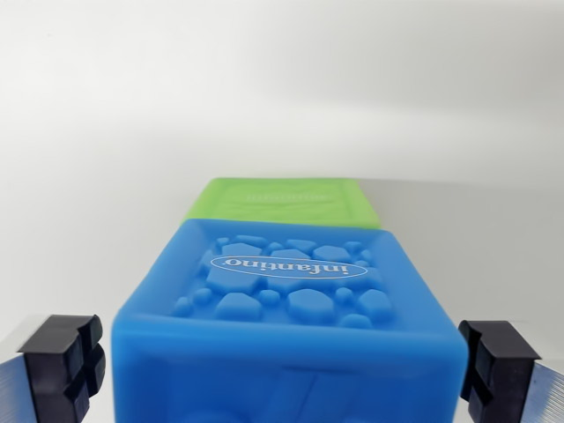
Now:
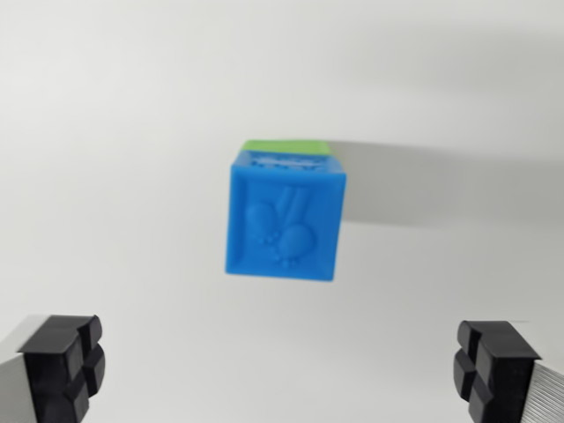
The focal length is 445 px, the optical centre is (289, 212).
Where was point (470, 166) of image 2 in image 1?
out of view
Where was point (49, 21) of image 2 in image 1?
out of view
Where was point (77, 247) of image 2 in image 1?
out of view
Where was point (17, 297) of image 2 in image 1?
out of view
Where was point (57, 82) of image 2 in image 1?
out of view
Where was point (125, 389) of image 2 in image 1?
out of view
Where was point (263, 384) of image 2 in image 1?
out of view
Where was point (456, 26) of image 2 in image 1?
out of view
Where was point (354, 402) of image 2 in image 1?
out of view
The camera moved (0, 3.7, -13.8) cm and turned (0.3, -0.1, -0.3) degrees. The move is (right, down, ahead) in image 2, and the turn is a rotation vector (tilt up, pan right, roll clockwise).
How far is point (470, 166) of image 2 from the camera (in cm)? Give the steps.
In image 1: out of view, so can't triangulate
Depth ≈ 30.3 cm
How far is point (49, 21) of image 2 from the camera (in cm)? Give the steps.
In image 1: out of view, so can't triangulate
Depth ≈ 27.8 cm
